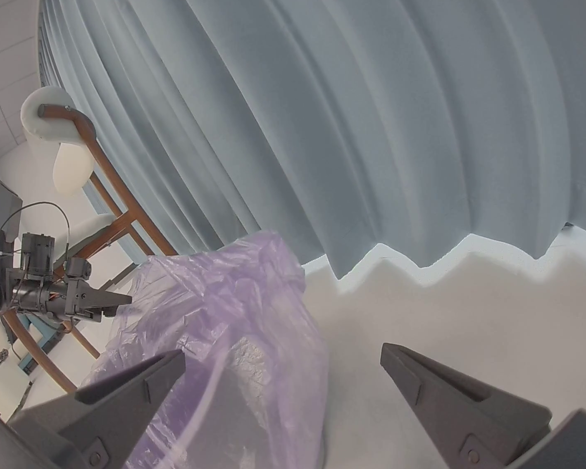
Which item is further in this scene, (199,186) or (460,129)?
(199,186)

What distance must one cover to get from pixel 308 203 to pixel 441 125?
276mm

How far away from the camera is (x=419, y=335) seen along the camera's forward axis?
292 millimetres

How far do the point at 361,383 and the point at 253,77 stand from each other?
1.762ft

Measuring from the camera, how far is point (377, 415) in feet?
0.718

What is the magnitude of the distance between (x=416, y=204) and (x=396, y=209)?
0.166 ft

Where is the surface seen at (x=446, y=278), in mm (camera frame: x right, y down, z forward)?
(295, 80, 353)

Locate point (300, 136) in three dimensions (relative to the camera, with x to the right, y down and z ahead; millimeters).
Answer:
(14, -185, 386)

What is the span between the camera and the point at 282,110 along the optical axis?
36.4cm

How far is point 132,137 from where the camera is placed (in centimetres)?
72.0

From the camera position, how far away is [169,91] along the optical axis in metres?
0.439

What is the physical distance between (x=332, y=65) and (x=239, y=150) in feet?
0.901

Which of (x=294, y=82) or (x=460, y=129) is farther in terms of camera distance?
(x=294, y=82)

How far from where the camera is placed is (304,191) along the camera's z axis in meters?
0.399

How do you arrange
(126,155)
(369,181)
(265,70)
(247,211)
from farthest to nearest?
(126,155) → (247,211) → (369,181) → (265,70)

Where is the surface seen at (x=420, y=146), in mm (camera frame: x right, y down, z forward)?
(200, -139, 295)

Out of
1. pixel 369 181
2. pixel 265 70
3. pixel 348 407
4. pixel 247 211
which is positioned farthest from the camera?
pixel 247 211

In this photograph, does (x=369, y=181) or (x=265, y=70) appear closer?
(x=265, y=70)

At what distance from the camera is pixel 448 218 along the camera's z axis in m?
0.348

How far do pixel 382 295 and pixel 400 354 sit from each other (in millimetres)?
359

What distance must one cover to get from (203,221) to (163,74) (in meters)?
0.512

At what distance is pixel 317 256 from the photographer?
0.591 metres

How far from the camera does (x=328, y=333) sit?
15.34 inches
